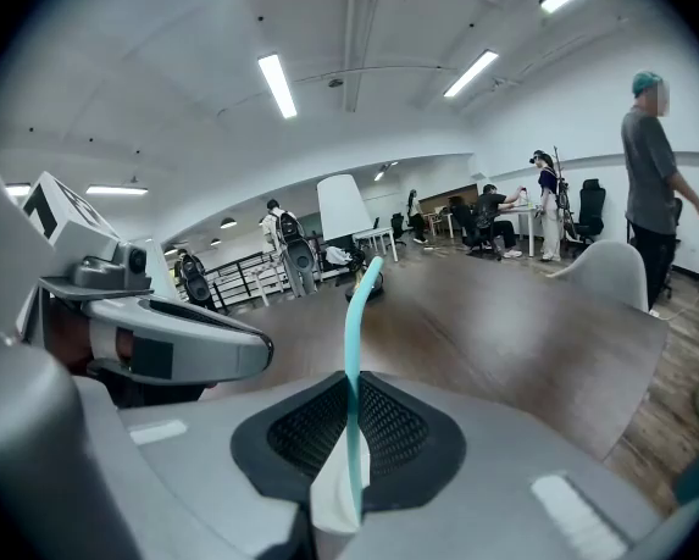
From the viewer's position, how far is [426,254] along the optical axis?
12.056 ft

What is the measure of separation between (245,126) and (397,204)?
4.147 meters

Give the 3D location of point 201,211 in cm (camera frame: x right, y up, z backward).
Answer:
(-345.4, 160.4, -355.8)

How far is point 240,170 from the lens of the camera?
3357 mm

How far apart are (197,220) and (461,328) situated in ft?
17.334

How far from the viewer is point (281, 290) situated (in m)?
4.016

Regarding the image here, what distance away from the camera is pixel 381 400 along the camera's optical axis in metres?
0.080

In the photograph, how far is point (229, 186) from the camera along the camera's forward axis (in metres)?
3.450

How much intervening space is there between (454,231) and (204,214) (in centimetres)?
653.4

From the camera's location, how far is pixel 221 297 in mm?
3848

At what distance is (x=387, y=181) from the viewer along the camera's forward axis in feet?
15.041

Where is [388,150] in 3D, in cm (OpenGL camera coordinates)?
(80.4, 275.3, -341.8)

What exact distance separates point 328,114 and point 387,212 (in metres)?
2.847

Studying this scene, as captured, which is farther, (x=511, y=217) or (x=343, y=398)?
(x=511, y=217)

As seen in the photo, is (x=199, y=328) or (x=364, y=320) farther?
(x=364, y=320)

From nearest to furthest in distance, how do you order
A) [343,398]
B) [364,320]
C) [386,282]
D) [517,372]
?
[343,398]
[517,372]
[364,320]
[386,282]

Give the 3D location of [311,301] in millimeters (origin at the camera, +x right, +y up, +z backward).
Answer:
(-143, -82, -684)

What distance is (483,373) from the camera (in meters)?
0.199

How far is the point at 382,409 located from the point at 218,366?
8.4cm

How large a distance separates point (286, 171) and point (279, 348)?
13.470 feet

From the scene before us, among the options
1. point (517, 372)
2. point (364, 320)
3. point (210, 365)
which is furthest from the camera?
point (364, 320)

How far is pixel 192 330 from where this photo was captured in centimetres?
7.3

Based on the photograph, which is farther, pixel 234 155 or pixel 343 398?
pixel 234 155
